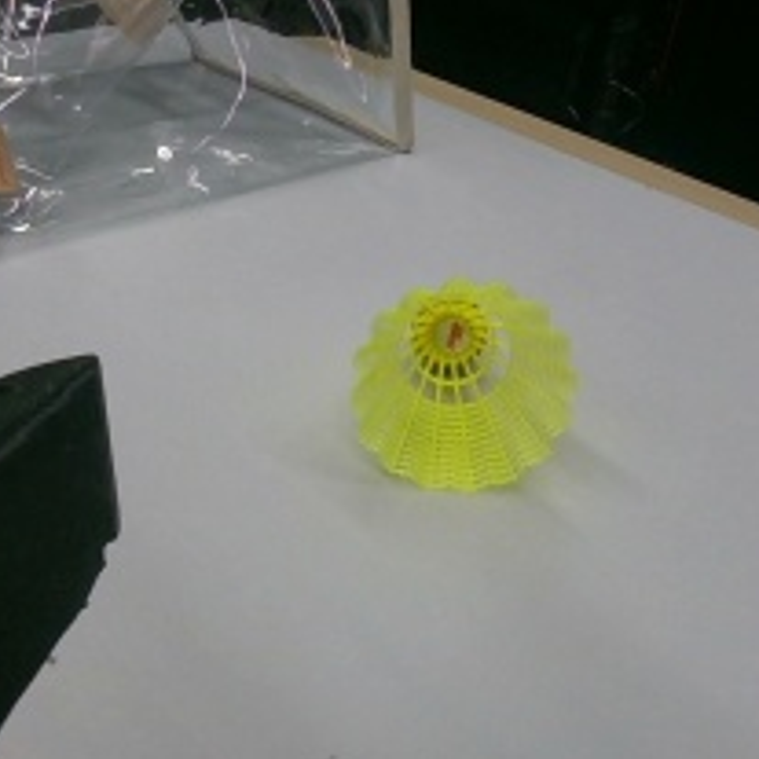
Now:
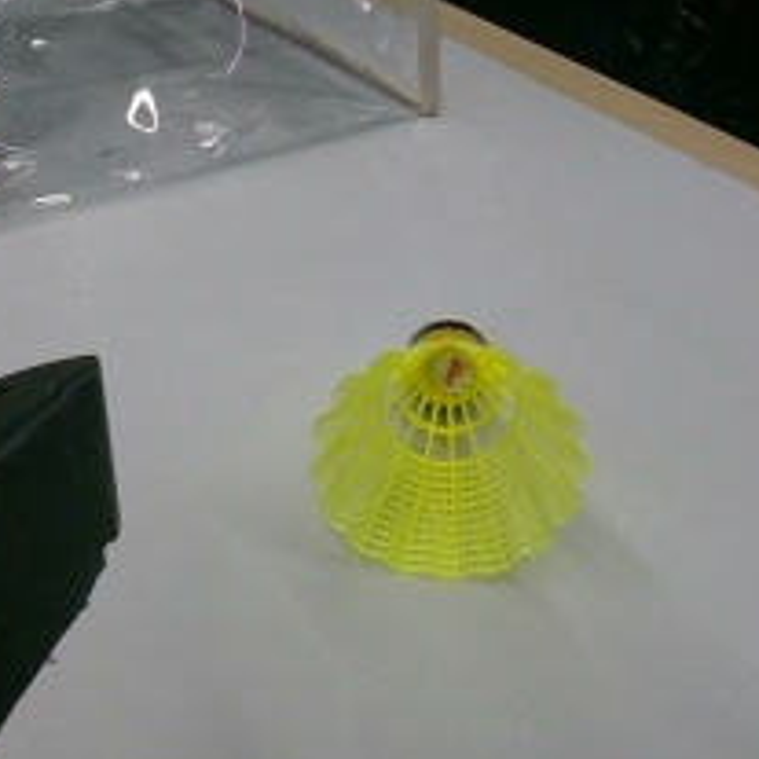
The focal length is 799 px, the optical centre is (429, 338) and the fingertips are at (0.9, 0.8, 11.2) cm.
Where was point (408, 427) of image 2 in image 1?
[421, 379]
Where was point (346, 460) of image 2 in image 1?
[374, 397]
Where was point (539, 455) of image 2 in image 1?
[535, 386]
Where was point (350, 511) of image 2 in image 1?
[381, 440]
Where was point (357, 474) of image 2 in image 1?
[384, 411]
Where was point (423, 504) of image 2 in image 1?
[439, 437]
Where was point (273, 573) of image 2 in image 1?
[315, 495]
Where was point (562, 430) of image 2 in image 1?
[554, 360]
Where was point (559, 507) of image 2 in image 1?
[555, 423]
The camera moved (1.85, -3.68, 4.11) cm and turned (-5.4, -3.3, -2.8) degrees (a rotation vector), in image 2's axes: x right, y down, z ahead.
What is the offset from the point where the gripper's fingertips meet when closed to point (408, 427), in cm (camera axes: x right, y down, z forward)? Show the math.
In image 1: (421, 379)
Lens distortion: small
Corrected for the turn = (421, 379) rotated by (5.4, 3.3, 2.8) degrees = (467, 304)
Shift in y = 304 − 427 = -123 px
Pixels from centre = 304 − 338 = -34 px
Depth = (focal length × move down − pixels from centre × move ahead) / shift = (799 × (-3.68) − (-34) × 4.11) / (-123) = (-2940.32 − (-139.74)) / (-123) = -2800.58 / (-123) = 22.8 cm
Right of the camera = (x − centre x) × depth / focal length = (408 − 429) × 22.8 / 799 = -0.6 cm
Down from the camera = (y − centre y) × depth / focal length = (427 − 338) × 22.8 / 799 = 2.5 cm
Offset = (right, down, depth) − fingertips = (-0.6, 2.5, 22.8) − (0.9, 0.8, 11.2) = (-1.5, 1.7, 11.6) cm
Between the fingers? no
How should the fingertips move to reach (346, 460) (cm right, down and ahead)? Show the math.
In image 1: (374, 397)
Lens distortion: small
Corrected for the turn = (374, 397) rotated by (5.4, 3.3, 2.8) degrees = (419, 320)
Shift in y = 320 − 460 = -140 px
Pixels from centre = 320 − 338 = -18 px
Depth = (focal length × move down − pixels from centre × move ahead) / shift = (799 × (-3.68) − (-18) × 4.11) / (-140) = (-2940.32 − (-73.98)) / (-140) = -2866.34 / (-140) = 20.5 cm
Right of the camera = (x − centre x) × depth / focal length = (346 − 429) × 20.5 / 799 = -2.1 cm
Down from the camera = (y − centre y) × depth / focal length = (460 − 338) × 20.5 / 799 = 3.1 cm
Offset = (right, down, depth) − fingertips = (-2.1, 3.1, 20.5) − (0.9, 0.8, 11.2) = (-3.0, 2.3, 9.3) cm
Between the fingers? no
